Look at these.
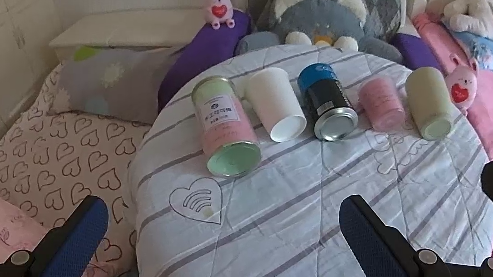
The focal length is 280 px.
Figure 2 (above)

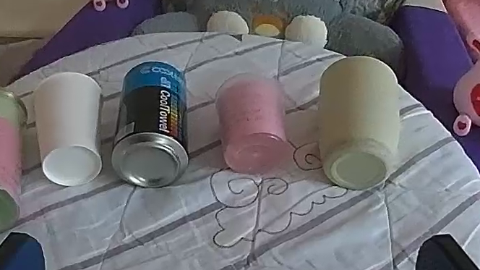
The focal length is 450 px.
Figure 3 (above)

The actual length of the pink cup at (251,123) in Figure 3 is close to 3 inches.
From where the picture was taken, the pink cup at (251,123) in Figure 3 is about 14 inches away.
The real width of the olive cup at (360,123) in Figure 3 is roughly 3 inches.
